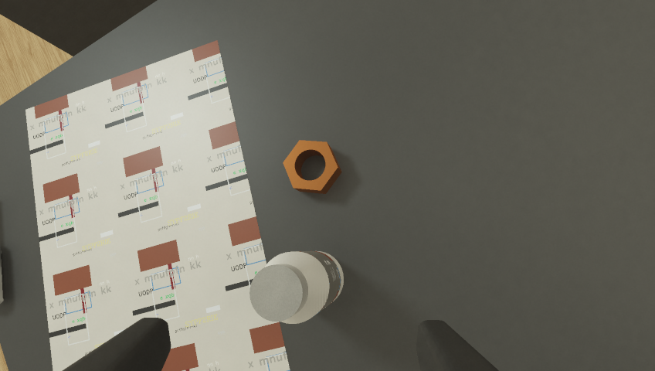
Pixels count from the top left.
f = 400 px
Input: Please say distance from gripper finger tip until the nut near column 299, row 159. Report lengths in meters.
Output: 0.212 meters
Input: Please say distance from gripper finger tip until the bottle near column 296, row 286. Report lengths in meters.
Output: 0.097 meters
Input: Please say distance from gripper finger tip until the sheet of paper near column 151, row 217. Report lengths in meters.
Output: 0.275 meters
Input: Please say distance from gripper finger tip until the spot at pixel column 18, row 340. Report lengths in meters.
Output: 0.371 meters
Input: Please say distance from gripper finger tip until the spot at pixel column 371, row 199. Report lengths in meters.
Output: 0.207 meters
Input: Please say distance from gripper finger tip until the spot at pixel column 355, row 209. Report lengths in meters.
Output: 0.204 meters
